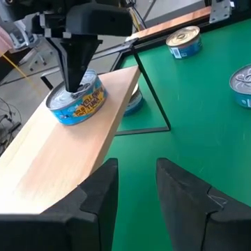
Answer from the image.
Query: Determine if the blue-sided tuna tin seen at <74, 104> is positioned left of the end effector.
Result: Yes.
Query: Would the blue-sided tuna tin seen at <74, 104> remain out ahead of the end effector after it moves 0.08 meters forward?
Result: Yes.
